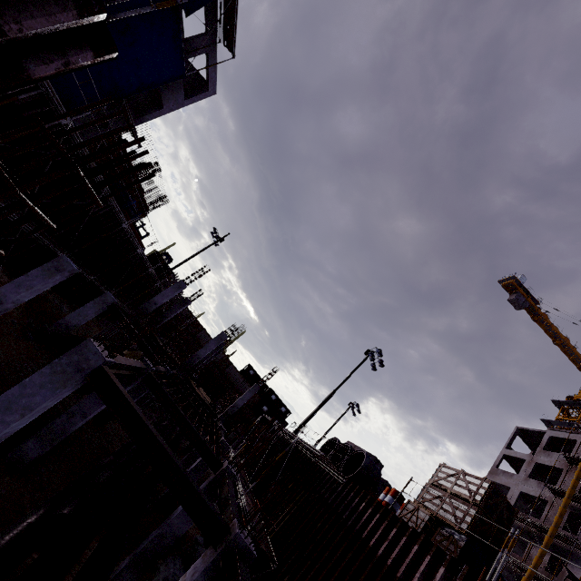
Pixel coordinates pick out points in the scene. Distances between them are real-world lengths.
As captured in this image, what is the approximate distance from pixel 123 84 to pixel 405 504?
24215 millimetres

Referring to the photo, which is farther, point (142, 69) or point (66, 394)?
point (142, 69)

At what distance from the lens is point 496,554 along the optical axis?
8.42 m

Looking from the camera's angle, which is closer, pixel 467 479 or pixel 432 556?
pixel 432 556

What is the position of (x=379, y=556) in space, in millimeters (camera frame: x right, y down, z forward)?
(2607, 7820, 8555)

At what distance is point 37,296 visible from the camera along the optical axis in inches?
689

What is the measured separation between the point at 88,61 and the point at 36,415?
257 inches

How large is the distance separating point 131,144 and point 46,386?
581 centimetres

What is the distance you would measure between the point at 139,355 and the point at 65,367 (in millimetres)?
17302

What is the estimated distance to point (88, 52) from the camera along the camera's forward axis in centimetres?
409

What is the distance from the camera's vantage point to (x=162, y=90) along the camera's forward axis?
20172 mm

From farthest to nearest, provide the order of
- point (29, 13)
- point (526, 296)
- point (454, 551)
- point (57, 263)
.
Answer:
point (526, 296) → point (57, 263) → point (454, 551) → point (29, 13)

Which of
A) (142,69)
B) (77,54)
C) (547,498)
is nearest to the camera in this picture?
(77,54)

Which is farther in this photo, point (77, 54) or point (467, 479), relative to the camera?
point (467, 479)

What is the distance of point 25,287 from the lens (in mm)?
10500

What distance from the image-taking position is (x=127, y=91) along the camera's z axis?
16.7m

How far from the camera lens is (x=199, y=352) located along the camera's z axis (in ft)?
67.9

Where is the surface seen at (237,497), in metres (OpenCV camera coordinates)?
(-3.58, 13.99, 19.59)

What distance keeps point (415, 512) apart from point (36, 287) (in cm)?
1564

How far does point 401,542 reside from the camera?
8.41 meters

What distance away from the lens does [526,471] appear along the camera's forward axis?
33.2 meters

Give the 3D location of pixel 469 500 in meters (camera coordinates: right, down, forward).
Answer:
(5.54, 6.49, 8.98)

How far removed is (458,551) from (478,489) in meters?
1.81
